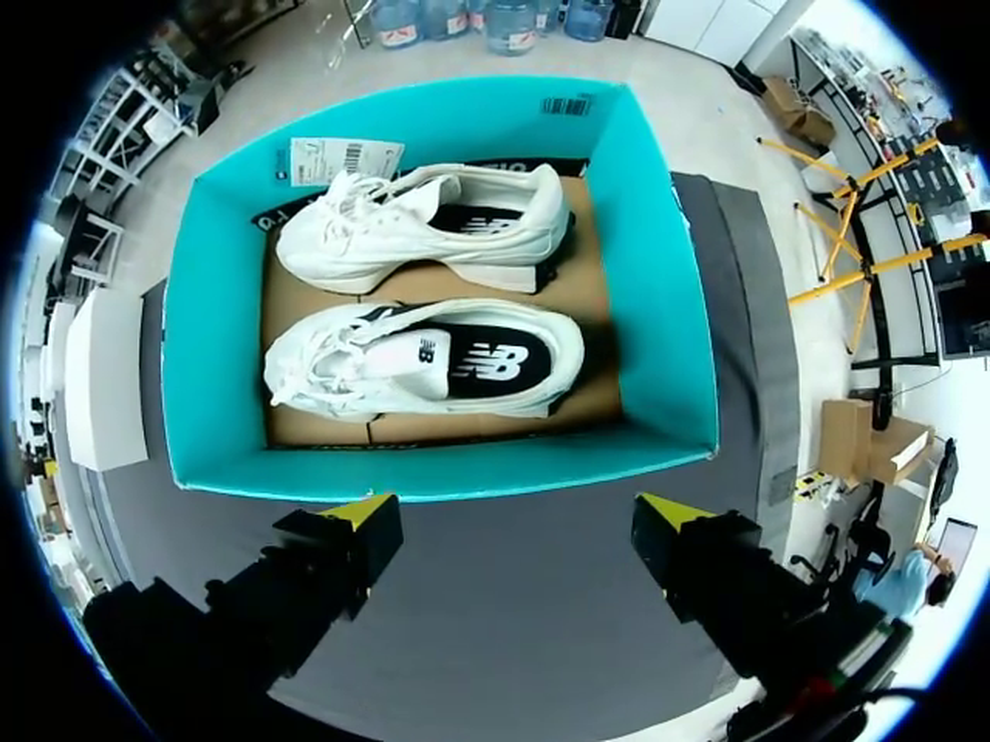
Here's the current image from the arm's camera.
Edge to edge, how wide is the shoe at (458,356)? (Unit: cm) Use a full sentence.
For the shoe at (458,356), the width is 7.2 centimetres.
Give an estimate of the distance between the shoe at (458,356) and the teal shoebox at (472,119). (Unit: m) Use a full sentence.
Measured in 3D, the distance from the shoe at (458,356) to the teal shoebox at (472,119) is 0.206 metres.
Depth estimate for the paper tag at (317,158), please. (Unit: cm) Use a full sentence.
The paper tag at (317,158) lies at roughly 20.2 centimetres from the camera.
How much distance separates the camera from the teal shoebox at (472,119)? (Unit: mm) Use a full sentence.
From where the picture was taken, the teal shoebox at (472,119) is about 205 millimetres away.
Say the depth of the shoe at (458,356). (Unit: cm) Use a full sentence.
Looking through the camera, the shoe at (458,356) is about 26.0 centimetres away.
